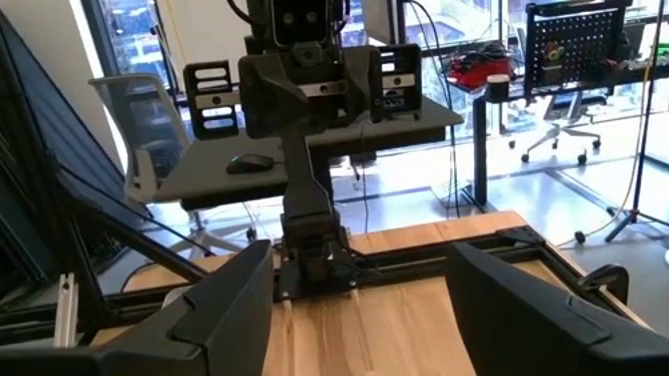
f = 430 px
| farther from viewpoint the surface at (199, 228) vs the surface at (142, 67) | The surface at (142, 67) |
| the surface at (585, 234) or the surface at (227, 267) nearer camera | The surface at (227, 267) |
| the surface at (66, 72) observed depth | 3.02 m |
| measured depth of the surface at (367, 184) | 3.28 m |
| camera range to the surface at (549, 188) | 2.91 m |
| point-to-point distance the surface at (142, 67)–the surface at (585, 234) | 3.27 m |
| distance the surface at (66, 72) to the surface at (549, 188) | 3.47 m |
